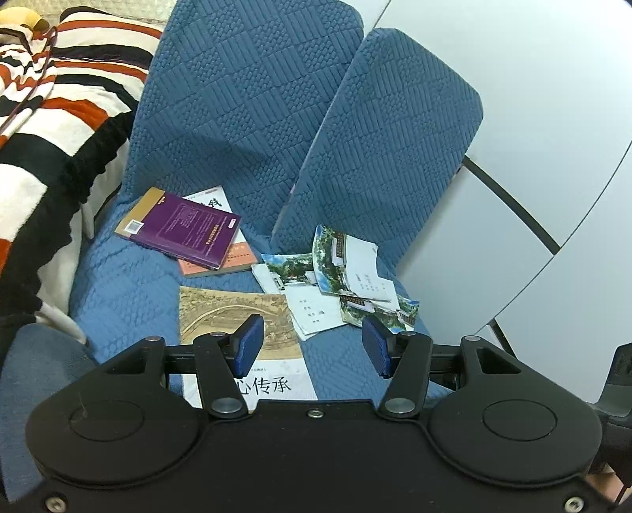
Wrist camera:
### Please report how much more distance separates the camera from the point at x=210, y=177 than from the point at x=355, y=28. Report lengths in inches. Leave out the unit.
6.1

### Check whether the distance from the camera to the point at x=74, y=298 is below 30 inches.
yep

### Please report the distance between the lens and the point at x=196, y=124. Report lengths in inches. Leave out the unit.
19.5

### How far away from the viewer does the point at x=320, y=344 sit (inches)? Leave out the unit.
21.4

